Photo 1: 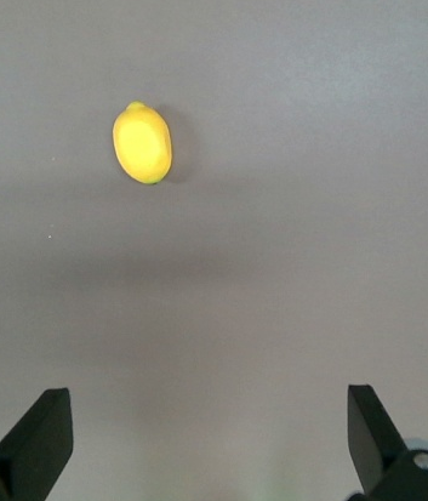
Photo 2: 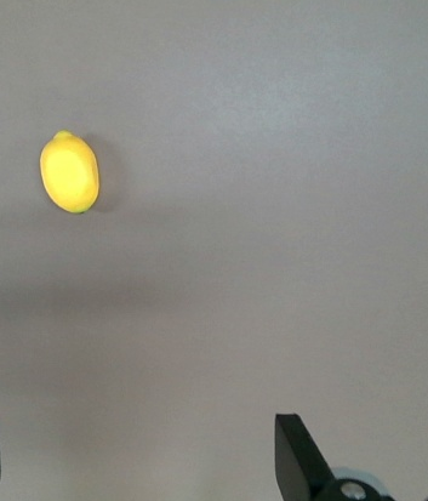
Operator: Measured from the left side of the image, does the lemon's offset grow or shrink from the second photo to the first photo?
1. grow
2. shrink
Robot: 1.
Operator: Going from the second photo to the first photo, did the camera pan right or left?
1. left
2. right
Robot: 1.
